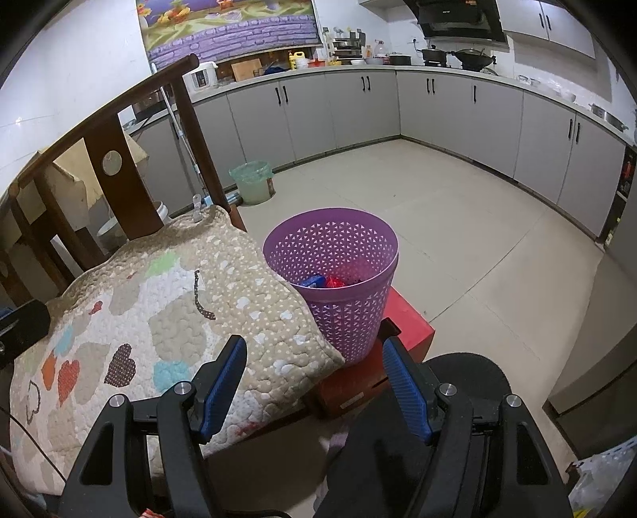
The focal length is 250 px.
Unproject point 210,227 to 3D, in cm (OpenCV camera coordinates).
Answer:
(-20.3, -9.4, 44.7)

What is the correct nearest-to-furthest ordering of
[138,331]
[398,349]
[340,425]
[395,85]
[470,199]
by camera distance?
[398,349] < [138,331] < [340,425] < [470,199] < [395,85]

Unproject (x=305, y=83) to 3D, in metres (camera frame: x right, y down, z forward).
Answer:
(-0.056, -1.370, 1.365)

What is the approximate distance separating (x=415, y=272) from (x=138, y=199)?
2.882 feet

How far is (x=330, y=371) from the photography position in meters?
0.24

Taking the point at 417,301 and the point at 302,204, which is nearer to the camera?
the point at 417,301

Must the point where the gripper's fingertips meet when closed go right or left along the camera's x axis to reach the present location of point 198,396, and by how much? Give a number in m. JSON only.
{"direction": "left", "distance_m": 0.041}

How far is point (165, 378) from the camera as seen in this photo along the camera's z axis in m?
0.23

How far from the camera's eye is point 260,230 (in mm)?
1206

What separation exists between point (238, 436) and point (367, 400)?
435 millimetres

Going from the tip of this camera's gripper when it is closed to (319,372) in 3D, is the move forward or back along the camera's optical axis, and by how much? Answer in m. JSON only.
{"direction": "forward", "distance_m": 0.107}

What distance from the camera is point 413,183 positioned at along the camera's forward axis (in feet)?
4.37

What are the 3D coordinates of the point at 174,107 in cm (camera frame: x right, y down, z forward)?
(-86.6, -103.9, 107.4)

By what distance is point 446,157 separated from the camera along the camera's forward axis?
5.333ft

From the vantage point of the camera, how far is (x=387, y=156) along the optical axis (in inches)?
66.73

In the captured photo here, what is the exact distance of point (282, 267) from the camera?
441 mm

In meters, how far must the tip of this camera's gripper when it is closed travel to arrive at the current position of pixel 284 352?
0.12

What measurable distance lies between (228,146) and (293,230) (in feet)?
4.52

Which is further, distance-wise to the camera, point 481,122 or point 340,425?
point 481,122

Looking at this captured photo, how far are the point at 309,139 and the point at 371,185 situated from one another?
690 mm

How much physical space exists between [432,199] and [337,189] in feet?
1.84

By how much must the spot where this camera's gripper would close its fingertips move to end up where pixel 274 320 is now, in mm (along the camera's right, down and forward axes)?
(-43, 12, 128)

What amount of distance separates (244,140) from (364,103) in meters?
1.04

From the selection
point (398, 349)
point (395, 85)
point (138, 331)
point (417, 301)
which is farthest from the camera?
point (395, 85)

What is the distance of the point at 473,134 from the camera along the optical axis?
4.295ft

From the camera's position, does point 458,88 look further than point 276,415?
Yes

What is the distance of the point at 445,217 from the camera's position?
3.468ft
